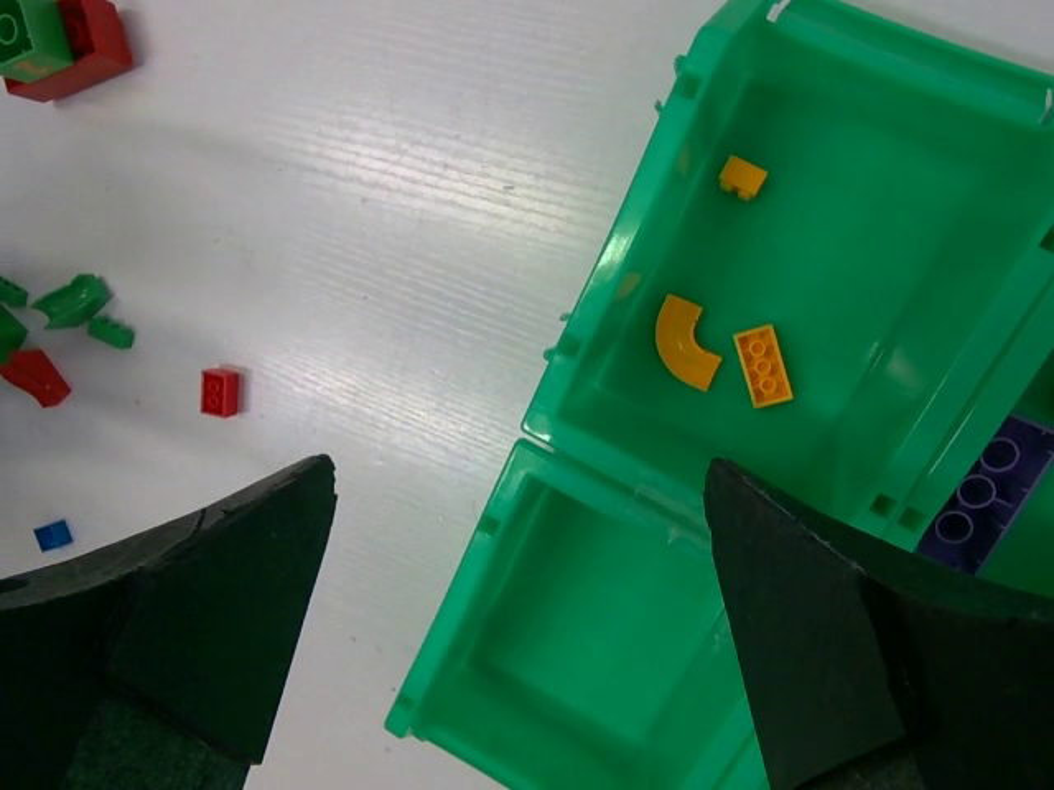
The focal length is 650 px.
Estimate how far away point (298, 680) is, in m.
0.373
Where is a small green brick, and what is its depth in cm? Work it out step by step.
Pixel: (107, 329)
Endpoints: (89, 322), (132, 341)
Size in pixels = √((132 - 89)² + (341 - 322)²) = 47 px
True size ≈ 2.8 cm
Depth = focal length × true size / size in pixels = 650 × 2.8 / 47 = 38.7 cm
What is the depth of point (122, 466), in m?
0.381
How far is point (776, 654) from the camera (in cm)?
10.3
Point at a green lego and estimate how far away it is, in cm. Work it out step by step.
Pixel: (71, 305)
Endpoints: (48, 318), (104, 284)
Size in pixels = √((104 - 48)² + (318 - 284)²) = 66 px
True size ≈ 3.5 cm
Depth = focal length × true size / size in pixels = 650 × 3.5 / 66 = 34.5 cm
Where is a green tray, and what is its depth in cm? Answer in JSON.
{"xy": [891, 247], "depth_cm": 25.6}
